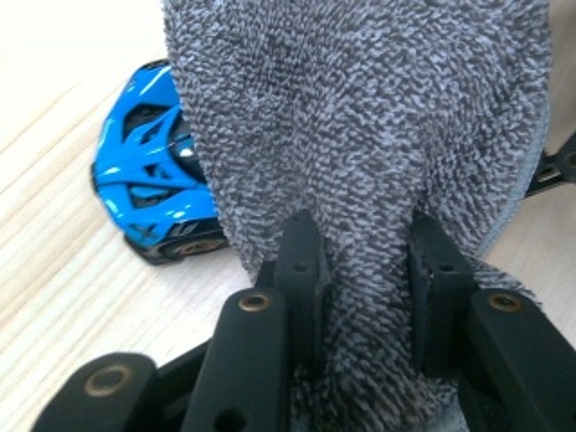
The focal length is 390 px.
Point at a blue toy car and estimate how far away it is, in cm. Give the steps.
Position in the image: (150, 182)
Edge pixels: (121, 93), (175, 259)
Apparent size = sqrt((175 - 121)^2 + (259 - 93)^2) = 175 px
Actual size: about 6.1 cm
Depth = focal length * actual size / apparent size = 390 * 6.1 / 175 = 13.6 cm
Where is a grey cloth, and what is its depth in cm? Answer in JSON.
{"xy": [364, 103], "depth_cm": 8.6}
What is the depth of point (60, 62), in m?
0.165
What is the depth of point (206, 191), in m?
0.125
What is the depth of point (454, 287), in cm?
6.9
